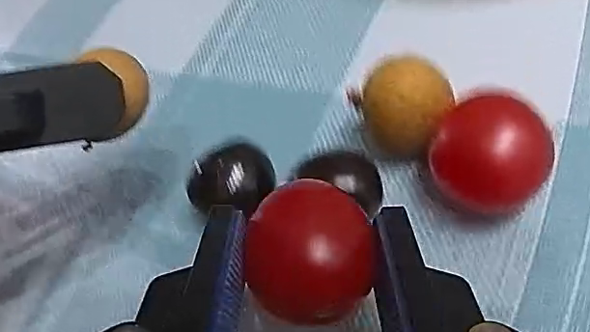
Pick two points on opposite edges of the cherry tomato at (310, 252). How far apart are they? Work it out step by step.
Actual size ≈ 2.9 cm
Edges: (305, 325), (316, 180)
Apparent size = √((316 − 305)² + (325 − 180)²) = 145 px
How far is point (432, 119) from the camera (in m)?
0.149
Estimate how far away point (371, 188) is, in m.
0.147
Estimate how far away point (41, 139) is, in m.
0.135
